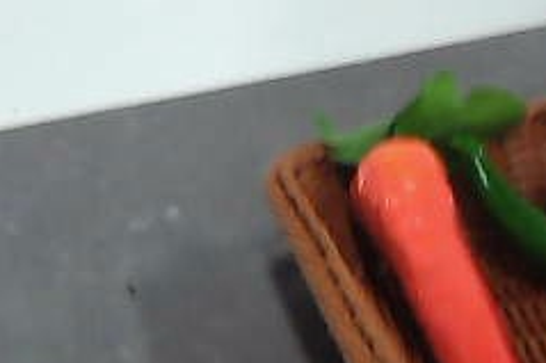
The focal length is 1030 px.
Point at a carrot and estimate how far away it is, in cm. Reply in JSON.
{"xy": [398, 190], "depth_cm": 40.1}
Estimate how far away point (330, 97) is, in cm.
70.1
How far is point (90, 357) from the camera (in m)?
0.449
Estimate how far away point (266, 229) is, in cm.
53.4
